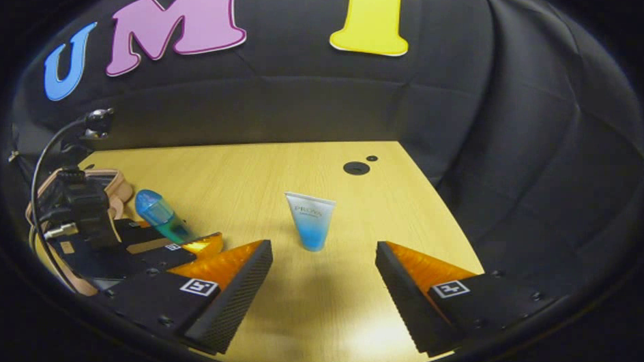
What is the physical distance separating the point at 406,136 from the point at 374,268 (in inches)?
16.35

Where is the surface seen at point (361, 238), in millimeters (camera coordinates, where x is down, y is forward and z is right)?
(87, 259, 51)

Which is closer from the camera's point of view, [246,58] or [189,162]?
[246,58]

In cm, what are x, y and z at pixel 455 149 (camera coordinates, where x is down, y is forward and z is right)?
(-10.9, 54.1, 42.2)

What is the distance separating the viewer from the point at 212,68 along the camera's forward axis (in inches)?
11.97

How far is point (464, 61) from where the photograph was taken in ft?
1.01

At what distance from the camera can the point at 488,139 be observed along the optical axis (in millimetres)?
441

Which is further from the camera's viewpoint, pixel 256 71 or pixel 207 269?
pixel 256 71

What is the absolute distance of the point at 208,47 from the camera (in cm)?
26.0

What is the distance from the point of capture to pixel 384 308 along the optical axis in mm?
174

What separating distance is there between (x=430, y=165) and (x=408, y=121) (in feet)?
0.69

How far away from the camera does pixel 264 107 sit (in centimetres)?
40.8

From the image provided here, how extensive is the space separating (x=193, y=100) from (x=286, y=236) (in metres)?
0.39

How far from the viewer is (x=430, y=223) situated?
0.906ft

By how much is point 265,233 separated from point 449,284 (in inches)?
9.32

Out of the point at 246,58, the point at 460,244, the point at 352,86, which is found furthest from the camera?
the point at 352,86

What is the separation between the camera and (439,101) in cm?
41.5

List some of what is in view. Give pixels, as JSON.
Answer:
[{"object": "white-to-blue tube", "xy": [312, 221]}, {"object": "cable", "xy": [35, 177]}]
